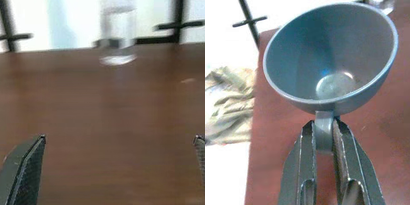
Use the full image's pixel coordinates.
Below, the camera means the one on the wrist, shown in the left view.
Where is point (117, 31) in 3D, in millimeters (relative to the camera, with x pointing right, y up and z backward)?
(29, 143, -543)

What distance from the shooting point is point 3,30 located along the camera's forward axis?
0.78 metres

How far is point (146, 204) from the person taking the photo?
22.5 centimetres

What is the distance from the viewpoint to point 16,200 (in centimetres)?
7.3

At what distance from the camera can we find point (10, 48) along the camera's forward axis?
799 mm

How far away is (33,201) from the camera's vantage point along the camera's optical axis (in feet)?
0.29

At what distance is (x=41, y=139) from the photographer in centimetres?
10.1

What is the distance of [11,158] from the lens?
0.09 m

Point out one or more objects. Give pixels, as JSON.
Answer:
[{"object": "clear glass", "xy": [117, 21]}]

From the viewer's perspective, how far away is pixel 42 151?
10.0cm
